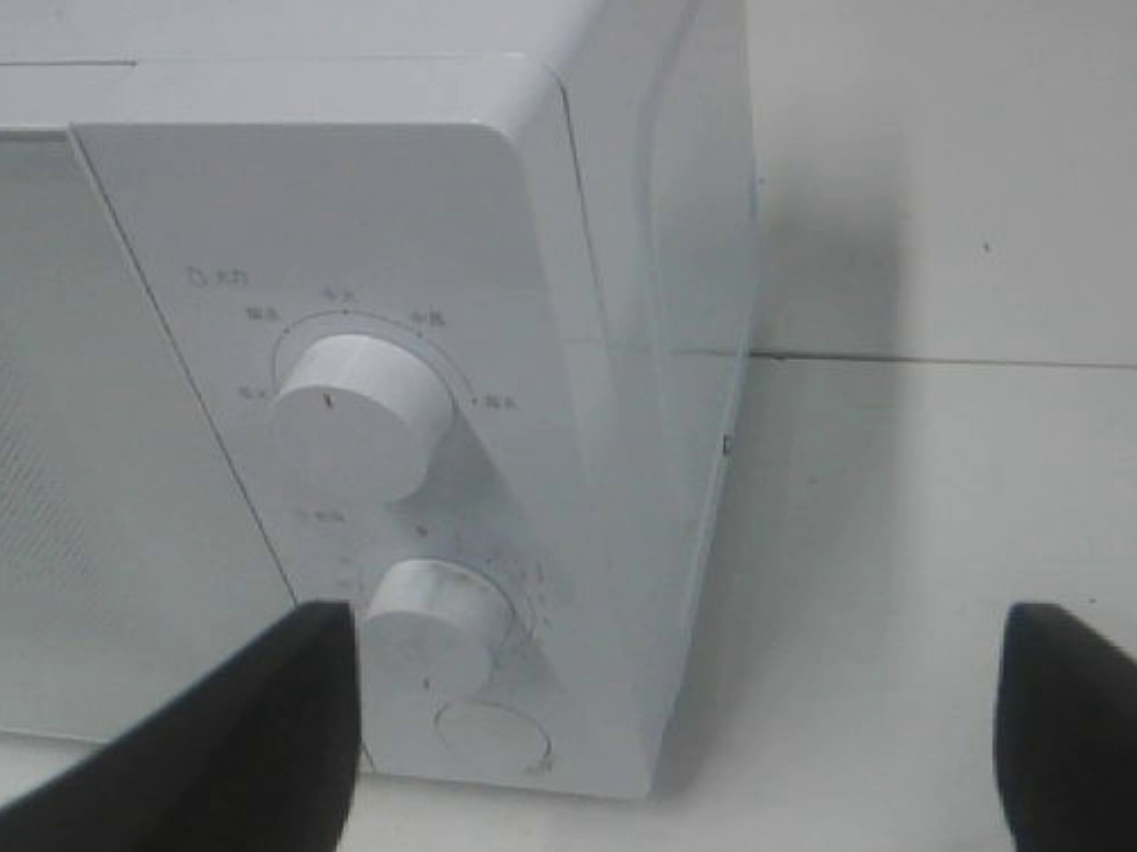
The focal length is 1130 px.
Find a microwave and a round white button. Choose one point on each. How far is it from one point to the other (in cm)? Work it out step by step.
Microwave: pixel (356, 186), depth ~ 22.6 cm
Round white button: pixel (360, 407), depth ~ 24.1 cm
Gap across the image ~ 4.5 cm
Depth gap = 24.1 - 22.6 = 1.5 cm
Straight-line distance = sqrt(gap across the image**2 + depth gap**2) = sqrt(4.5**2 + 1.5**2) = 4.7 cm
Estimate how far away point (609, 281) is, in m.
0.282
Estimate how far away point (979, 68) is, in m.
0.774
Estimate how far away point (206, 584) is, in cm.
32.0
